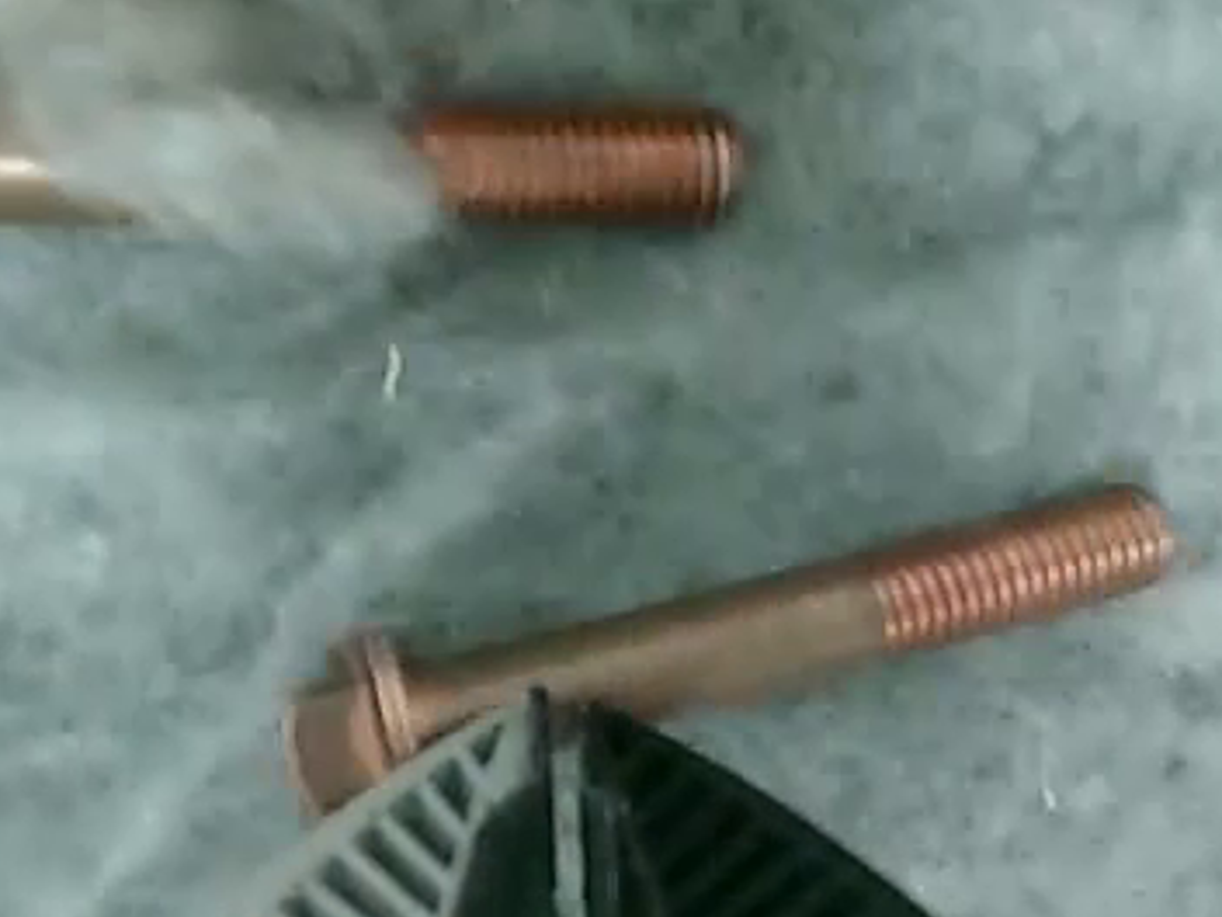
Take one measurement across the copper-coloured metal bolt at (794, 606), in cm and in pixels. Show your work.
True size ≈ 7.4 cm
Endpoints: (287, 736), (1165, 512)
Apparent size = √((1165 − 287)² + (736 − 512)²) = 906 px
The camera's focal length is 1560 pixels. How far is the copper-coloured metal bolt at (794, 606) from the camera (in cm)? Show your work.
Depth = focal length × true size / apparent size = 1560 × 7.4 / 906 = 12.7 cm
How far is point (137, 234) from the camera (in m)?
0.121
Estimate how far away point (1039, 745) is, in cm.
13.6
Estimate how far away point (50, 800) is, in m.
0.126
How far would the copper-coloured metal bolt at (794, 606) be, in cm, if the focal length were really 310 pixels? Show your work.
Depth = focal length × true size / apparent size = 310 × 7.4 / 906 = 2.5 cm
